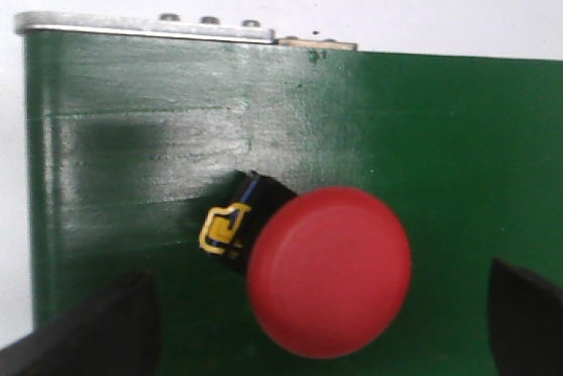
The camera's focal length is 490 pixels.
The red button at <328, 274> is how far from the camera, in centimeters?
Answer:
Roughly 13.2 centimeters from the viewpoint.
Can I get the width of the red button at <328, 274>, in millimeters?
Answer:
It measures about 49 millimeters.
